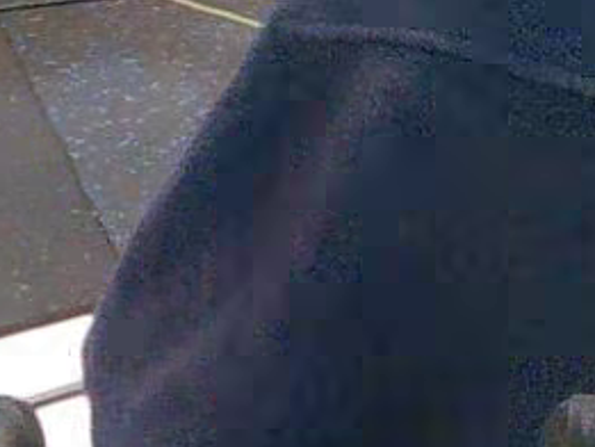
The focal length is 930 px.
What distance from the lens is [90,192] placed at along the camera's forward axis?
37.20 inches

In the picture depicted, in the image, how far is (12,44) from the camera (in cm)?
104.1

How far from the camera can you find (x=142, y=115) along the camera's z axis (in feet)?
3.380

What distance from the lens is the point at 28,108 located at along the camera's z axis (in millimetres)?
992

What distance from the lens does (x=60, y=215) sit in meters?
0.919

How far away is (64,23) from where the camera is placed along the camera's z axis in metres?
1.084

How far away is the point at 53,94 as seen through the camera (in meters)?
1.013

